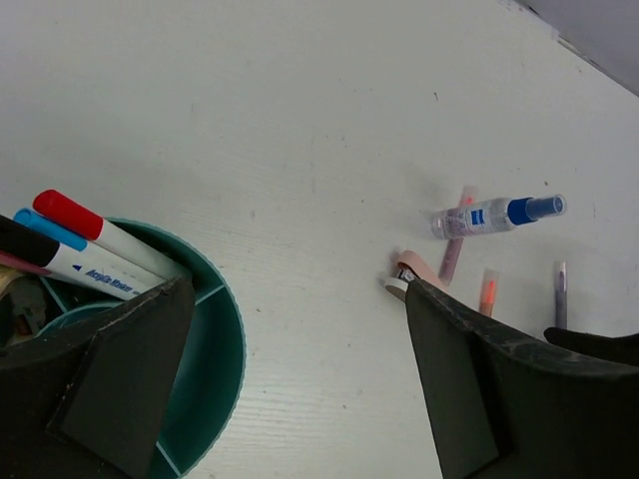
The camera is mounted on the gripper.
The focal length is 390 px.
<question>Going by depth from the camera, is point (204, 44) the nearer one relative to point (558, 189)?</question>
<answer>Yep.</answer>
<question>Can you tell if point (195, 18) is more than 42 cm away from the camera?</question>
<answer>Nope.</answer>
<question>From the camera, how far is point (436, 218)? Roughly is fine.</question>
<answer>42 cm.</answer>
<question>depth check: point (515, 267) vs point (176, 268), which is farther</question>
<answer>Point (515, 267).</answer>
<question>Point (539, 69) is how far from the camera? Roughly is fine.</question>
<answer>53 cm.</answer>
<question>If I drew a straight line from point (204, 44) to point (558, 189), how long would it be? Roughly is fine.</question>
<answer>48 cm.</answer>
